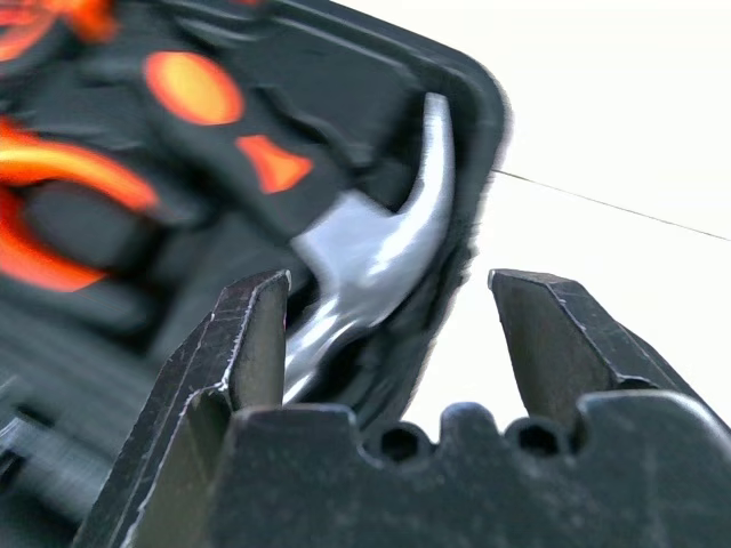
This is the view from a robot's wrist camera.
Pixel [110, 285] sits 14 cm from the camera.
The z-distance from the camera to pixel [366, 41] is 15 cm.
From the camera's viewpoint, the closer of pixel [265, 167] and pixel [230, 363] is pixel [230, 363].
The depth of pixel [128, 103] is 15 cm.
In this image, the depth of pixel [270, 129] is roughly 15 cm.
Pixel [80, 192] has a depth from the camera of 15 cm.
